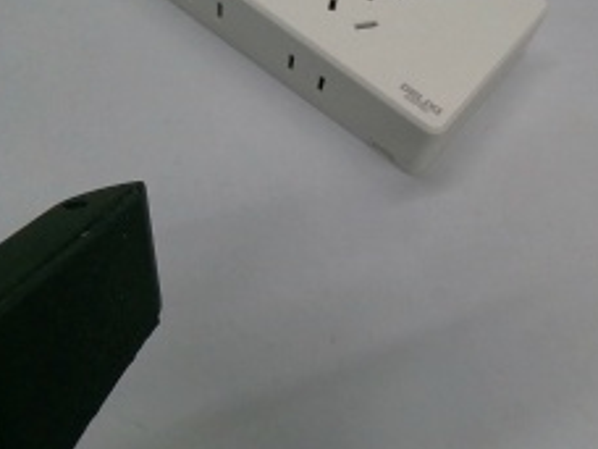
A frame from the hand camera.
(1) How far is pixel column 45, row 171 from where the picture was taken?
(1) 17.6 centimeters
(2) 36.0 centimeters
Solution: (1)
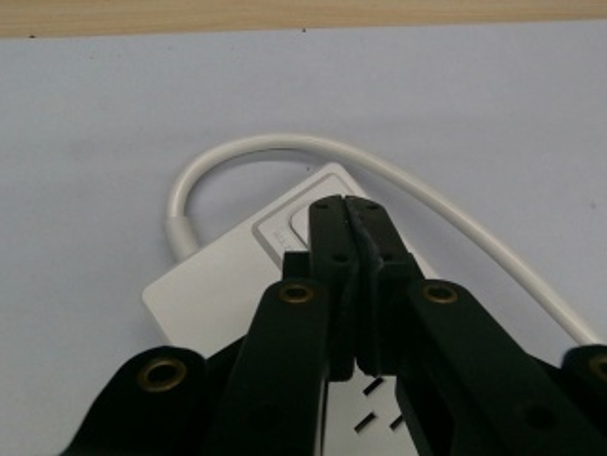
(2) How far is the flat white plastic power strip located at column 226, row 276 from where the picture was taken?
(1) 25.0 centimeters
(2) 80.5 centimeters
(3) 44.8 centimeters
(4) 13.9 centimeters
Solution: (4)
